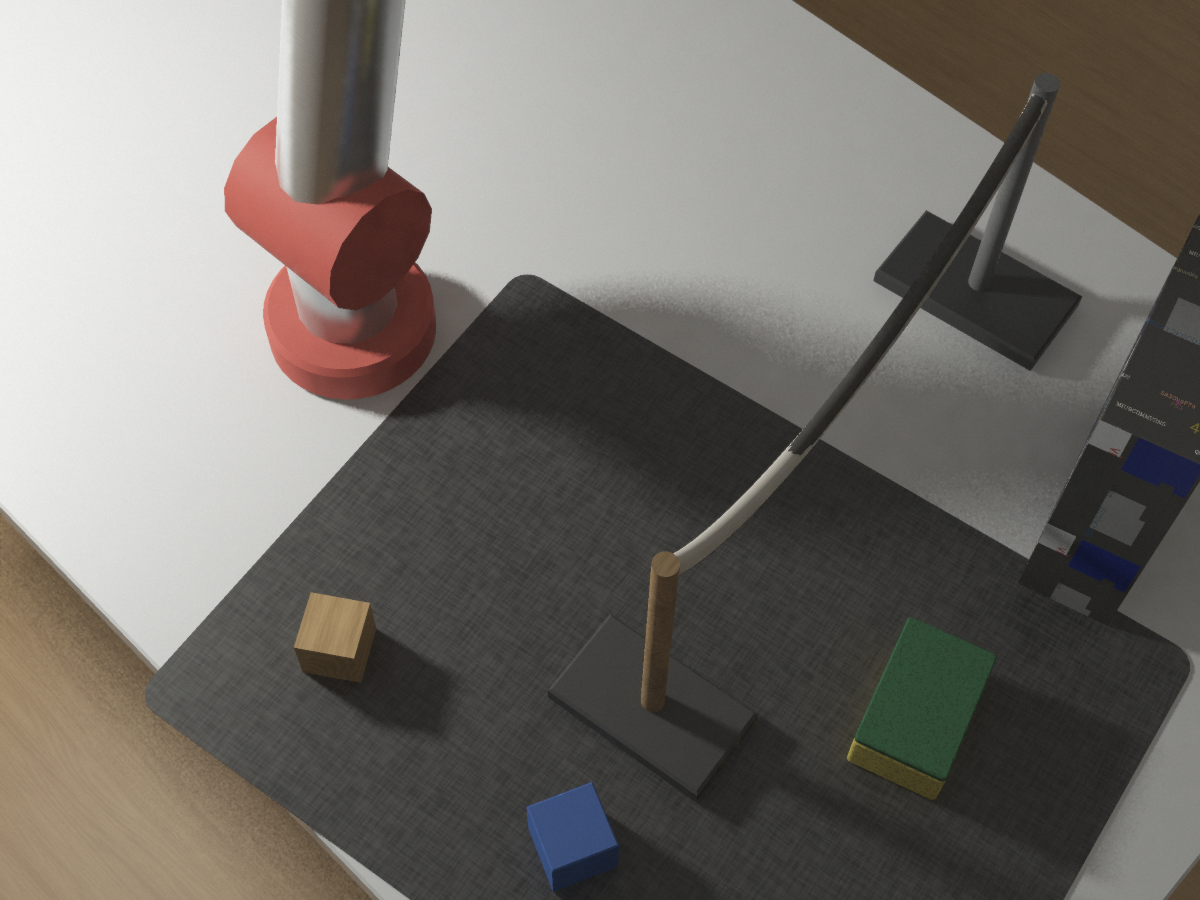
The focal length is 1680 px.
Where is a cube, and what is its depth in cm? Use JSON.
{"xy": [573, 836], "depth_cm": 94.0}
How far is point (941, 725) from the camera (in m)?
0.98
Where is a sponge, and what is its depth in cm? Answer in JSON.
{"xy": [922, 708], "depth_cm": 98.3}
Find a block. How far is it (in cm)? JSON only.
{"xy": [335, 637], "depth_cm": 100.5}
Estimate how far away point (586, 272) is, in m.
1.19
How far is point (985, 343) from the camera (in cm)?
115.8
